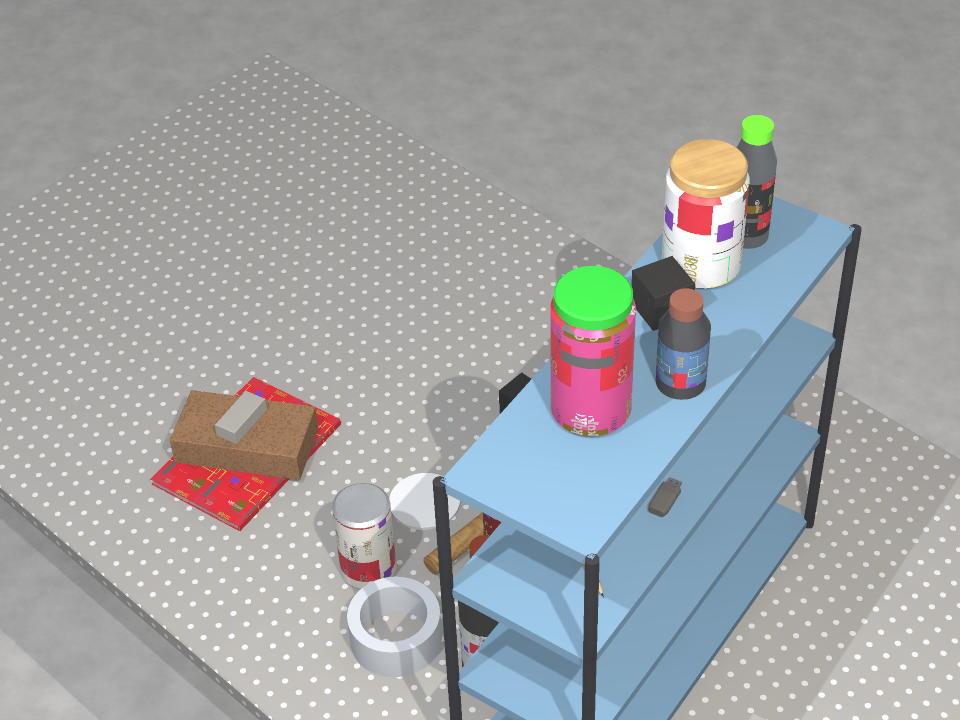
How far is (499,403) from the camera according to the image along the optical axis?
7.545 feet

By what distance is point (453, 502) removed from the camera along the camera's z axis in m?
2.208

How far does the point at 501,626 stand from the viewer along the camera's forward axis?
1.880m

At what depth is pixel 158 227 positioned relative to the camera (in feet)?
8.470

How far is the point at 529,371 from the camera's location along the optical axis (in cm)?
236.3

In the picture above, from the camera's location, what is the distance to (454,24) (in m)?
4.207

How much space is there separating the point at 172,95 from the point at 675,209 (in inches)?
99.55

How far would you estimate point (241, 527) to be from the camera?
219.0 cm

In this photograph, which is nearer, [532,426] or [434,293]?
[532,426]

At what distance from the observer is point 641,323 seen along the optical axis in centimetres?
174.8

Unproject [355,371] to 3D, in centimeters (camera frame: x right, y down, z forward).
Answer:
(-16.2, 1.5, 237.2)

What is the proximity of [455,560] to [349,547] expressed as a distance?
147 millimetres

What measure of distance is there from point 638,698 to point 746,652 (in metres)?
0.143

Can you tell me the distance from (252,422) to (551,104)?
6.291 ft

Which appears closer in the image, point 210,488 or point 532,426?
point 532,426

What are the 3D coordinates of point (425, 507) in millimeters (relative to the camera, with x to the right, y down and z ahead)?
(-66, 179, 2204)

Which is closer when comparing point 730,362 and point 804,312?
point 730,362
